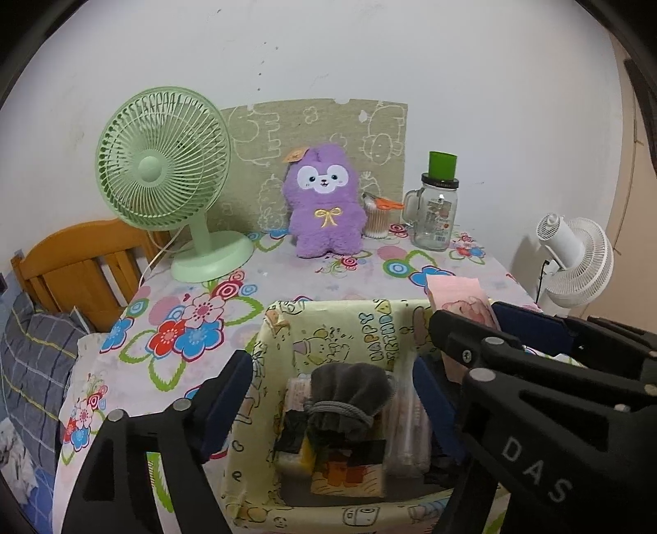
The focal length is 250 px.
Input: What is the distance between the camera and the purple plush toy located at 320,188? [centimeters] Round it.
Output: 42 cm.
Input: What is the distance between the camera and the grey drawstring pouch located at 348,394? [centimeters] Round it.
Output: 15 cm.
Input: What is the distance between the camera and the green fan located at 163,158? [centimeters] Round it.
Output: 24 cm.
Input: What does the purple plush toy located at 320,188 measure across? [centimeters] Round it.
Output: 12 cm.
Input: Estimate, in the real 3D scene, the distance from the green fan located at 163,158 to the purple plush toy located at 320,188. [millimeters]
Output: 264 mm.
